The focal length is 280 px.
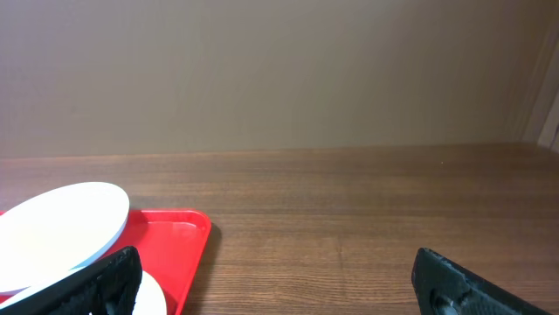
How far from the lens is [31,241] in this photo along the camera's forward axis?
37.3 centimetres

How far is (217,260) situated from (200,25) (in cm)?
41.9

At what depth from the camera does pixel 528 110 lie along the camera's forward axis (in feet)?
1.919

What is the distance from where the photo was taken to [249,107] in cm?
59.5

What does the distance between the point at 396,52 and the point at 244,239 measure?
1.456ft

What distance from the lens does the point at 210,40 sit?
538 mm

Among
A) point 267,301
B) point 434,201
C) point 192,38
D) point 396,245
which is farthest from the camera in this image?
point 192,38

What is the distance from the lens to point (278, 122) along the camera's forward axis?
610 millimetres

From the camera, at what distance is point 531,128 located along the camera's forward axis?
0.597 metres

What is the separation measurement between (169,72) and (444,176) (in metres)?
0.553

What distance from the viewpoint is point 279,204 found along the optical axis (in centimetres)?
44.1

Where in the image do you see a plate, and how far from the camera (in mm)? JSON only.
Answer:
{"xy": [61, 232], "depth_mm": 391}

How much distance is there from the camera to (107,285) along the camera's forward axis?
0.252ft

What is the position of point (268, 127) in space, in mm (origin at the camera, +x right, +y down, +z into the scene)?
(-18, -63, 614)

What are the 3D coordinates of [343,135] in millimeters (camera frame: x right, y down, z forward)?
(146, -46, 619)

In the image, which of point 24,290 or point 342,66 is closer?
point 24,290

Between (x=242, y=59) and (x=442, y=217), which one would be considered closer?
(x=442, y=217)

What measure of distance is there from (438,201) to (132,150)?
623 mm
